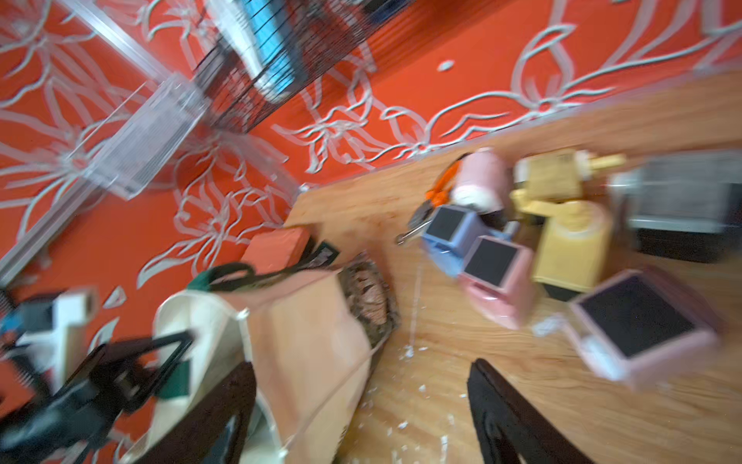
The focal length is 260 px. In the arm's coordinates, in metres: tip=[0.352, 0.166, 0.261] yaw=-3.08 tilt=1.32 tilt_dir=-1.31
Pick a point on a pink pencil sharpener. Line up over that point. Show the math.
Pink pencil sharpener: pixel (496, 282)
Going straight down, the gripper lands at: (537, 454)
Offset right in the picture: about 0.030 m (measured parallel to the ground, though from here the point appears left of the landing spot)
Offset up in the picture: about 0.113 m
Picture right, in the arm's axes = (cos(yaw), sin(yaw)) = (cos(-3.08), sin(-3.08)) = (-0.998, -0.062)
Picture up, in the arm's axes = (-sin(yaw), cos(yaw)) = (0.062, -0.998)
Move = offset right * picture right + offset up * picture up = 0.030 * (-0.998, -0.062) + 0.113 * (0.062, -0.998) = (-0.023, -0.115) m
Target = tip + move = (0.352, 0.166) + (-0.023, -0.115) = (0.329, 0.051) m
Length of the move = sqrt((-0.023)^2 + (-0.115)^2) = 0.117 m
Lined up to begin with (within 0.02 m)? 0.117 >= 0.02, so no
